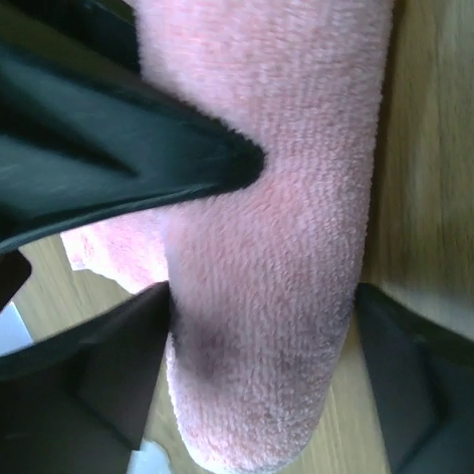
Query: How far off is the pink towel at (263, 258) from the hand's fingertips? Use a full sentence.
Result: Measured at the fingertips, my distance to the pink towel at (263, 258) is 3.3 centimetres.
